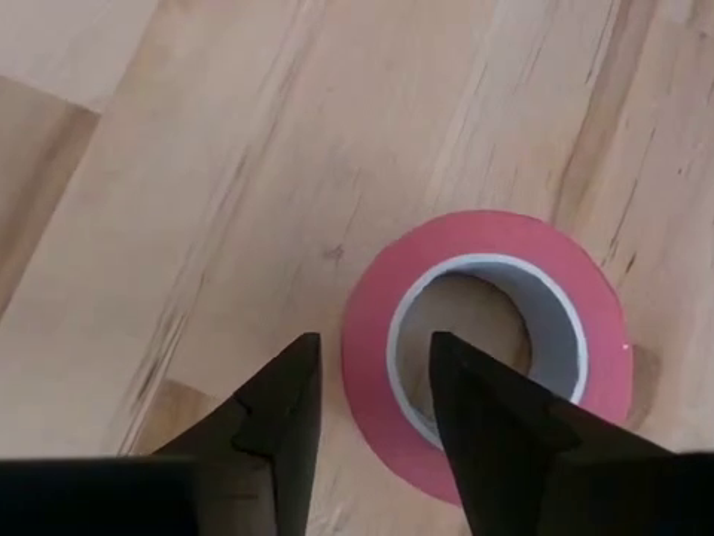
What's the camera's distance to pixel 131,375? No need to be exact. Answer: Around 5 inches.
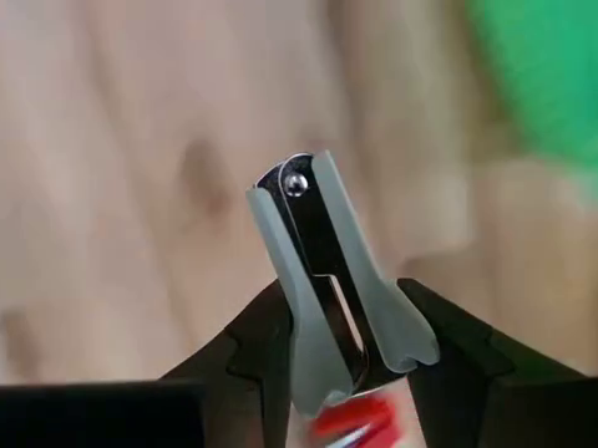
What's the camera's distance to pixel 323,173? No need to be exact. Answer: Around 4 inches.
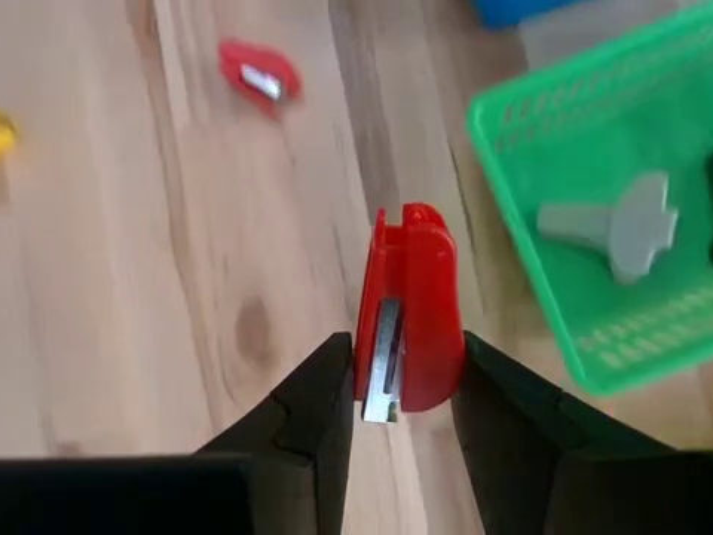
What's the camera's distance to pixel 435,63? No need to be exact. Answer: Around 9 inches.
